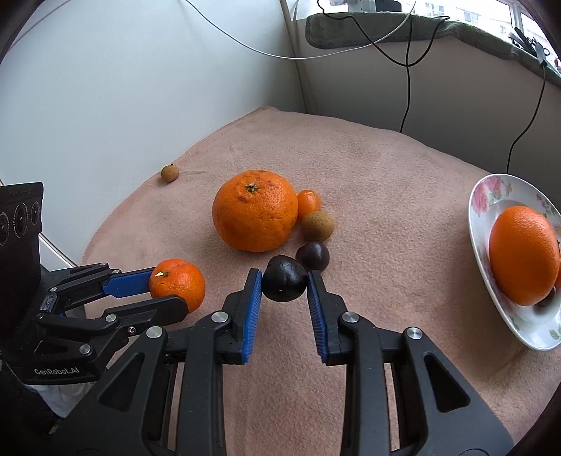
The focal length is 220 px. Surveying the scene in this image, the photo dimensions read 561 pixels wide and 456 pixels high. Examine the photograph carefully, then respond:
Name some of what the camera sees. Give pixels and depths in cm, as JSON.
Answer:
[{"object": "big orange", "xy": [255, 209], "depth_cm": 15.6}, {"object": "brown longan", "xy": [317, 225], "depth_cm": 16.8}, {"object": "lone longan", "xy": [170, 173], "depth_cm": 29.8}, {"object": "tiny orange fruit", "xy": [309, 202], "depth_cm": 18.9}, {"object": "pink cloth", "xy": [386, 196], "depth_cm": 19.4}, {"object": "dark round fruit", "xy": [284, 282], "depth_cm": 11.6}]

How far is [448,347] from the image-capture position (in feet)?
0.310

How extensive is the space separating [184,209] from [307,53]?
17.07 inches

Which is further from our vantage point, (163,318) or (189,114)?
(189,114)

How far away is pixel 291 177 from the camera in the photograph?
0.795ft

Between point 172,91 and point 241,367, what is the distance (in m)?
0.374

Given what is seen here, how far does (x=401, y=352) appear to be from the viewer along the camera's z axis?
0.062 m

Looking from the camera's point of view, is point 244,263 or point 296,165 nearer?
point 244,263

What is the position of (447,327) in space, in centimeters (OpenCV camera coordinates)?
(11.5, 7.4, 10.4)

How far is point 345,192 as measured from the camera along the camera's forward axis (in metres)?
0.206

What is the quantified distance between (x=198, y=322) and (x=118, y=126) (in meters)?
0.318

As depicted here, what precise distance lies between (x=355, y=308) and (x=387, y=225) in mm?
79

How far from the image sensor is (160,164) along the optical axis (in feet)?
1.039

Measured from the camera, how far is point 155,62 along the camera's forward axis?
221 mm

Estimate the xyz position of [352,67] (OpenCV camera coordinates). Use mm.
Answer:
(143, -315, 343)

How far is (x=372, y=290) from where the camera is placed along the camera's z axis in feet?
0.460

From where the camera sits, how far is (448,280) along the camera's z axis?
0.126 meters

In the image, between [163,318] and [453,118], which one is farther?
[453,118]
